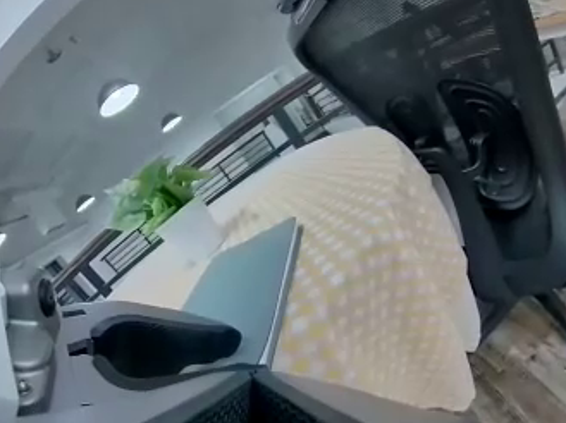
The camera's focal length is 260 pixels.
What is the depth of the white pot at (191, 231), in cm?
46.0
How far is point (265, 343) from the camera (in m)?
0.17
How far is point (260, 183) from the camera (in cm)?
70.9
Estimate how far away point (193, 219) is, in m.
0.43
